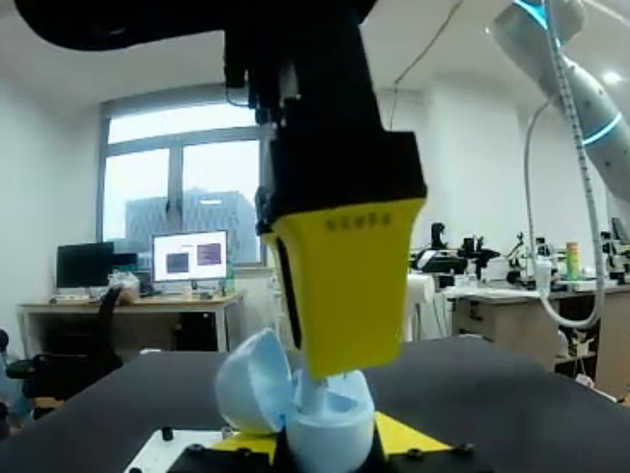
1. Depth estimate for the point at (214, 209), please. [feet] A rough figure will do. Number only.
10
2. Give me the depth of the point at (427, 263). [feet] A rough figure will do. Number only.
6
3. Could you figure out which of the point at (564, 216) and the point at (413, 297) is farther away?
point at (564, 216)
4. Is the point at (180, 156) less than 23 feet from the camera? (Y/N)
Y.
